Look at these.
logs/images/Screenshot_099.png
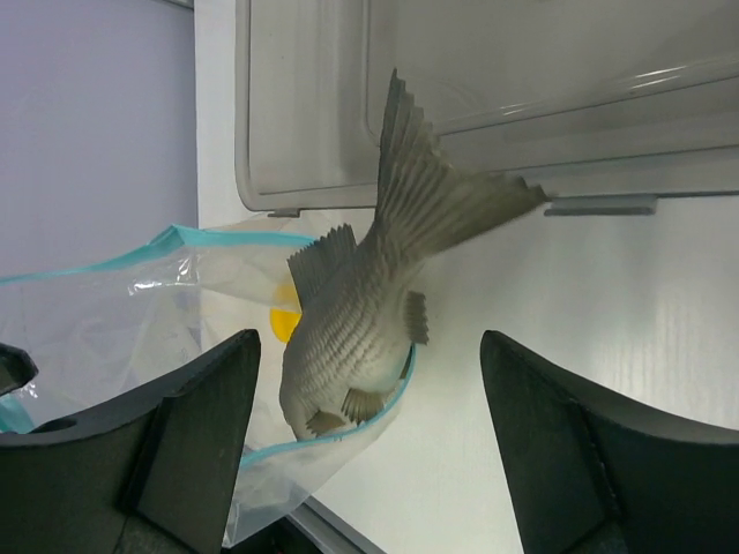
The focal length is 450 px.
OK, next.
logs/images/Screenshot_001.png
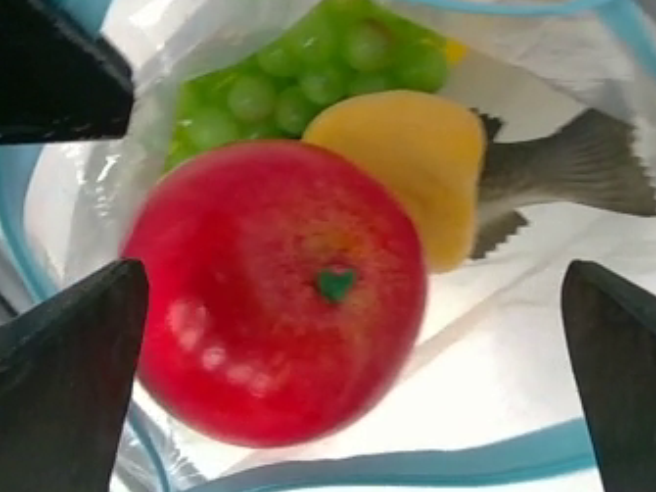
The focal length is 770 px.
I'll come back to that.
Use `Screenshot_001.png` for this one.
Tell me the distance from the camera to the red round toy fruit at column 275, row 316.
Approx. 16.6 centimeters

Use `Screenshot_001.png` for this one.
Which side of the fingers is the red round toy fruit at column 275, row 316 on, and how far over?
1.7 centimeters left

